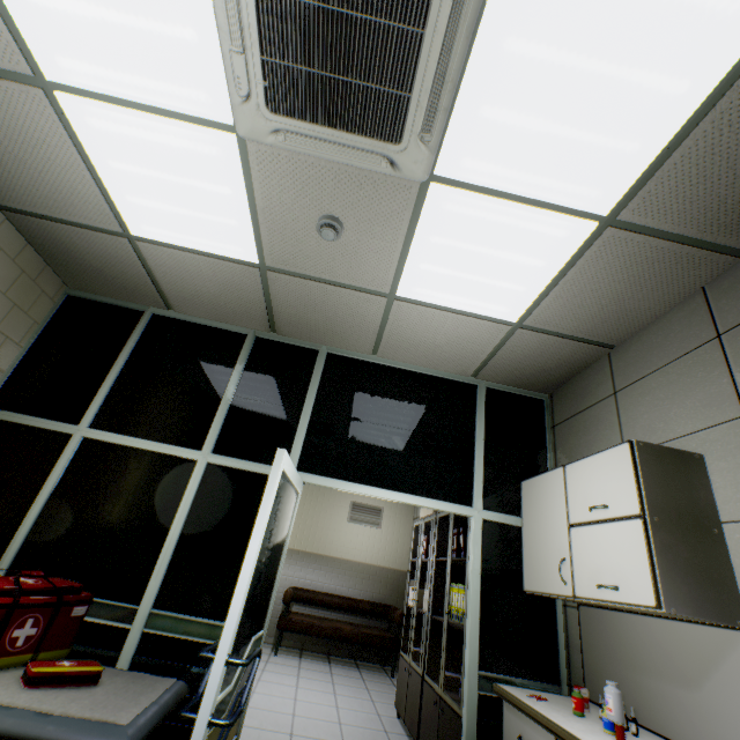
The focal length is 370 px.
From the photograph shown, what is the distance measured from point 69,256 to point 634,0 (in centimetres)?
388

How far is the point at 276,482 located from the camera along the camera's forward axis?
2.12m

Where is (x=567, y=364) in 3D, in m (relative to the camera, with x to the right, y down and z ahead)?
(1.72, -0.05, 3.22)

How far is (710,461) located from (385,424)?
7.16 ft

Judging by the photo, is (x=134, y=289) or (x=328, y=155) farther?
(x=134, y=289)

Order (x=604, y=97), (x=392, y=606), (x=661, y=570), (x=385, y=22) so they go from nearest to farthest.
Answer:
(x=385, y=22)
(x=604, y=97)
(x=661, y=570)
(x=392, y=606)

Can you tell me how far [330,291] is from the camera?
2914mm

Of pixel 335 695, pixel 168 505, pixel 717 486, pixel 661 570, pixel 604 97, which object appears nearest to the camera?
pixel 604 97

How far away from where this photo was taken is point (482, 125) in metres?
1.70

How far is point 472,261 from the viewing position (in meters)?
2.40

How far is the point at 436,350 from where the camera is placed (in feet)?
11.1

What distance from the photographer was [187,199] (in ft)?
7.73

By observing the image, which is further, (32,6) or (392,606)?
(392,606)

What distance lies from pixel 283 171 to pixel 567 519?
8.97 feet

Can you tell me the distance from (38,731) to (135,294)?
3029 millimetres

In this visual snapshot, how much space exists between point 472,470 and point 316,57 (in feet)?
9.93

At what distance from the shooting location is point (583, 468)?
2332 millimetres

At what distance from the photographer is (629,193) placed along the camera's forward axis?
186 cm

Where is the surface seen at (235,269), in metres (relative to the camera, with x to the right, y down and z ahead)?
(-1.05, -0.78, 2.88)

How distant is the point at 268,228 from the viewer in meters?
2.45

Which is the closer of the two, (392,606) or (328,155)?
(328,155)

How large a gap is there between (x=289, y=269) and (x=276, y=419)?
130cm

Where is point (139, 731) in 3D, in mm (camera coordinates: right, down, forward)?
(-950, 1489, 1524)
